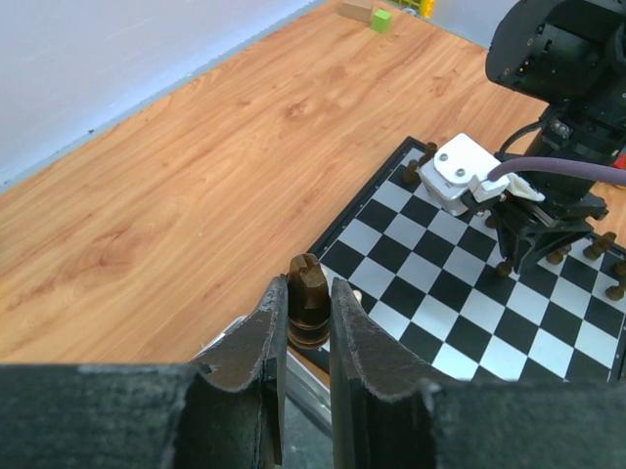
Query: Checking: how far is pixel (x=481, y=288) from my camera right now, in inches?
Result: 16.8 in or so.
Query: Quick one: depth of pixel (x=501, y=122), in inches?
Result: About 24.3 in.
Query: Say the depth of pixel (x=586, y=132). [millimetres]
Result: About 295 mm from the camera.
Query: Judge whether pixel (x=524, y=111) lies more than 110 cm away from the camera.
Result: no
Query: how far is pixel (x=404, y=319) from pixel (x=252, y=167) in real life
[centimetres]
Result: I'd say 26.0 cm.
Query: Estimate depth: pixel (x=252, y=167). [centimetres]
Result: About 52.2 cm.
